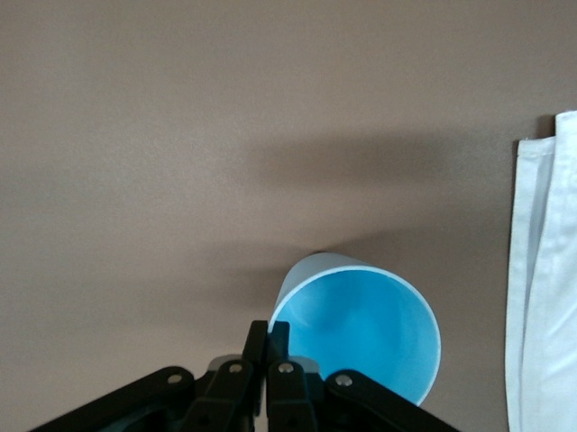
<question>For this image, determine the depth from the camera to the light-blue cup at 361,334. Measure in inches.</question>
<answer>I'd estimate 8.4 inches.</answer>
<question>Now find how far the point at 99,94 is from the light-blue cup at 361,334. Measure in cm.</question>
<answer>That's roughly 22.4 centimeters.</answer>
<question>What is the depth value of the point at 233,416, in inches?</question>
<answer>Its depth is about 3.5 inches.</answer>
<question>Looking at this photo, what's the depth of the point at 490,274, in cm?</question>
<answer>23.3 centimeters.</answer>
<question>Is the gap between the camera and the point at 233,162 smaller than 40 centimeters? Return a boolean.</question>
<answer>True</answer>
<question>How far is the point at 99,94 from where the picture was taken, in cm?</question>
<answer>Maybe 22.2 centimeters.</answer>
